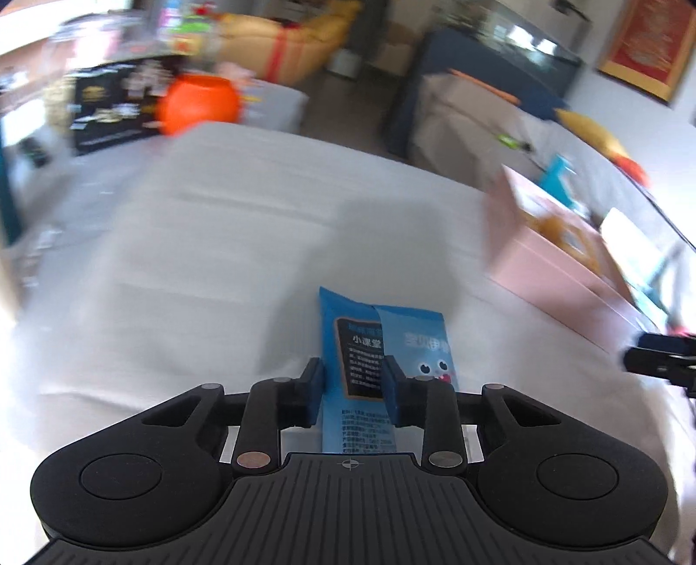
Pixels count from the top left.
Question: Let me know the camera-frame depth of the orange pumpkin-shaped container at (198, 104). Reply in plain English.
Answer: In camera coordinates, the orange pumpkin-shaped container at (198, 104) has a depth of 0.415 m.

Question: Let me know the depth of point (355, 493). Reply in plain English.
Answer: In camera coordinates, point (355, 493) has a depth of 0.050 m.

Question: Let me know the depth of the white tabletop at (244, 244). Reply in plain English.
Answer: In camera coordinates, the white tabletop at (244, 244) has a depth of 0.220 m.

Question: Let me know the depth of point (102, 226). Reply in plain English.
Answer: In camera coordinates, point (102, 226) has a depth of 0.325 m.

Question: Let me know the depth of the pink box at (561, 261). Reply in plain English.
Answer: In camera coordinates, the pink box at (561, 261) has a depth of 0.242 m.

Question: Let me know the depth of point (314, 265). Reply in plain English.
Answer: In camera coordinates, point (314, 265) has a depth of 0.228 m.

